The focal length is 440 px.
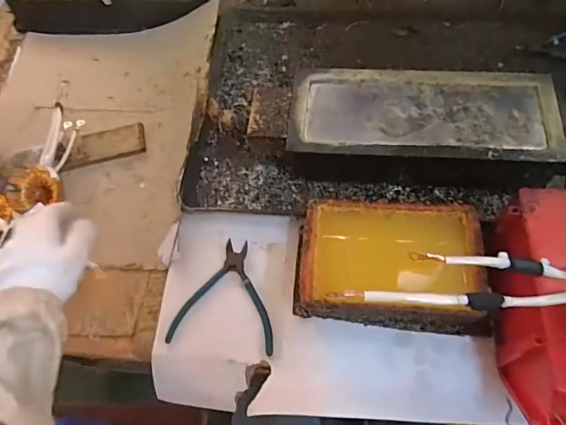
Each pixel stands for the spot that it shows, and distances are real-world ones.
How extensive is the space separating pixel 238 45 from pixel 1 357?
58.3 cm

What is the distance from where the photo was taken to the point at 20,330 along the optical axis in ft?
1.213

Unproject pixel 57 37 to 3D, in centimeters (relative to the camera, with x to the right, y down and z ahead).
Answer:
(-40.7, -31.9, 83.5)

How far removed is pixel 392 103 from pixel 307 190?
16.3 centimetres

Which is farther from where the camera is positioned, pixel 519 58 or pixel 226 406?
pixel 519 58

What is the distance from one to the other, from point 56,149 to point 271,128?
33.7 cm

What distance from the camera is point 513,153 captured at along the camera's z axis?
518 mm

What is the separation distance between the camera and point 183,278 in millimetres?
570

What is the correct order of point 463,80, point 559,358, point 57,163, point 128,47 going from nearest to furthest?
1. point 559,358
2. point 463,80
3. point 57,163
4. point 128,47

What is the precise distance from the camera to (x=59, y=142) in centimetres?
69.8

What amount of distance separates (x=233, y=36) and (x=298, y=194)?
33.7 centimetres

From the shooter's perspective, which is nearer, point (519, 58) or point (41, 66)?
point (519, 58)

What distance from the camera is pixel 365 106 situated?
582 mm

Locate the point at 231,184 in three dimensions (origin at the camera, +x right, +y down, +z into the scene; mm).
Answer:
(-71, -40, 633)

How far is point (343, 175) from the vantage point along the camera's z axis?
617 millimetres

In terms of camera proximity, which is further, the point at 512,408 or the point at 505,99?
the point at 505,99

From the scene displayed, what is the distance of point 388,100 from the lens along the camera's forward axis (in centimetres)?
57.7

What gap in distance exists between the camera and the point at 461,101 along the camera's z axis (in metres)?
0.567

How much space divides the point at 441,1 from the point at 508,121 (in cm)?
35.6

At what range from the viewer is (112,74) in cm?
78.7

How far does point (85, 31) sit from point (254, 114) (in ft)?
1.436

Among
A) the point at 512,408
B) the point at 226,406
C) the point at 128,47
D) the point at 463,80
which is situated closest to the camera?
the point at 512,408

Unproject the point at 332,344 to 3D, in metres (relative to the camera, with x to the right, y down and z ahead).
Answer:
(0.059, 0.155, 0.522)
